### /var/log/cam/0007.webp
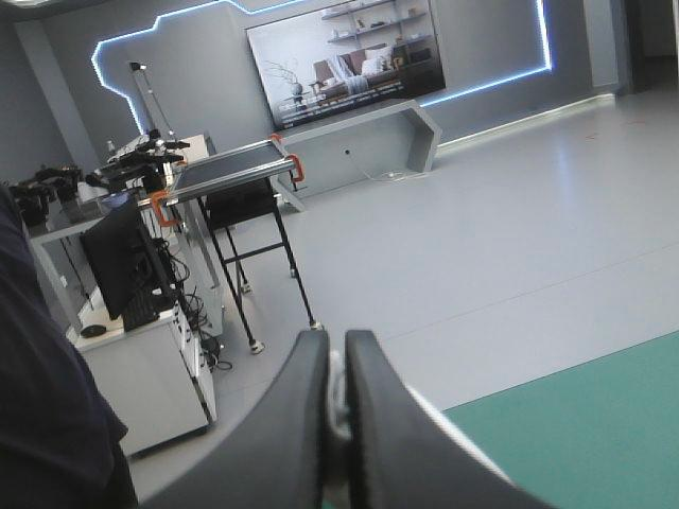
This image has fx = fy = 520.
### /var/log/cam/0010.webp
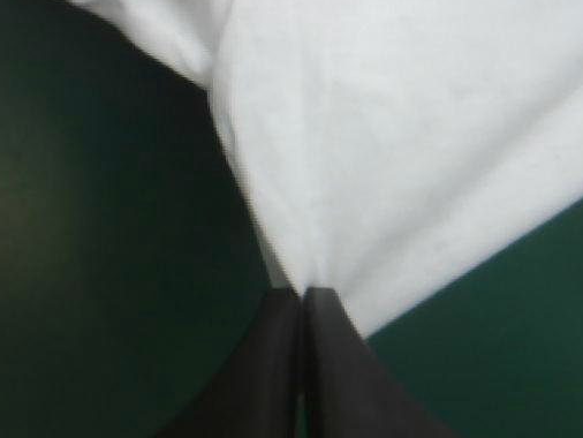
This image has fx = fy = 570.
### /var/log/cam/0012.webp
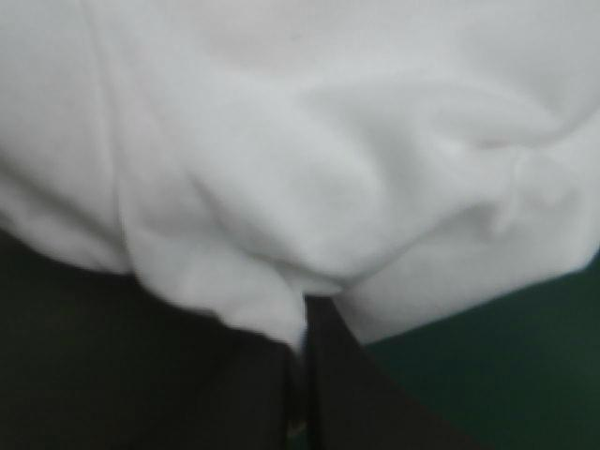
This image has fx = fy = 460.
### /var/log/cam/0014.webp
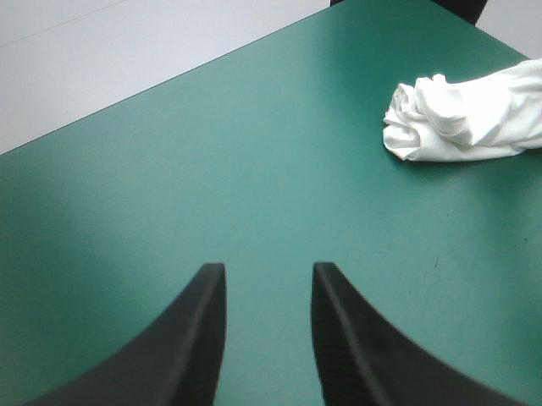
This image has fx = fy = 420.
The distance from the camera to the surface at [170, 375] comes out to 7cm.
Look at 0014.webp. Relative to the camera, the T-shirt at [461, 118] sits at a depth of 57cm.
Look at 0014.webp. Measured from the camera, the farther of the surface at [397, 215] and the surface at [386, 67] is the surface at [386, 67].
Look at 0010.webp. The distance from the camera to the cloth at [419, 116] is 17cm.
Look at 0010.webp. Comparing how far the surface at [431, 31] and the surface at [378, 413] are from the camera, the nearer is the surface at [378, 413].
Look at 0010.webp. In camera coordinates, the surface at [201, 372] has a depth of 19cm.
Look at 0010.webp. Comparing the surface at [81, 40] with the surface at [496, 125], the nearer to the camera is the surface at [81, 40].
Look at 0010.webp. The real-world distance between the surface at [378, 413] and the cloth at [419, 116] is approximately 11cm.
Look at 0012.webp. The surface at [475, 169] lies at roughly 12cm from the camera.
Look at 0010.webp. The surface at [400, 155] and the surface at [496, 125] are 3cm apart.
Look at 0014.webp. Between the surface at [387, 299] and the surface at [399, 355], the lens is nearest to the surface at [399, 355].
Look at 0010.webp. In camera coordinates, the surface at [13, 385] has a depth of 18cm.
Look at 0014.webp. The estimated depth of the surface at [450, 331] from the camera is 48cm.
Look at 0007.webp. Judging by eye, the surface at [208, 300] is 282cm from the camera.
